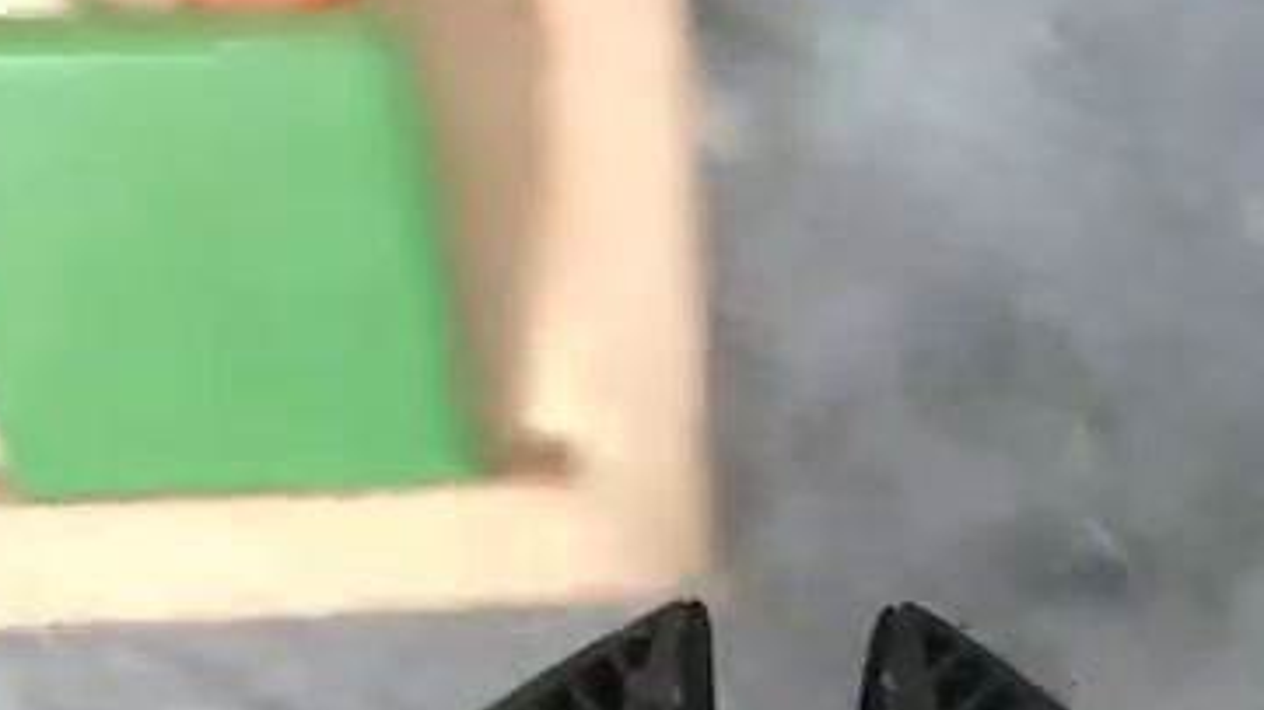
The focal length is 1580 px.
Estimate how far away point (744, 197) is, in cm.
13.7
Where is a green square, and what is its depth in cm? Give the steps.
Position in the image: (180, 250)
Edges: (157, 10), (210, 493)
Size in pixels = sqrt((210 - 157)^2 + (493 - 10)^2) = 486 px
Real size ≈ 3.8 cm
Distance from the camera = focal length * real size / size in pixels = 1580 * 3.8 / 486 = 12.4 cm
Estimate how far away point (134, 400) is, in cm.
12.4
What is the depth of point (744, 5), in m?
0.134
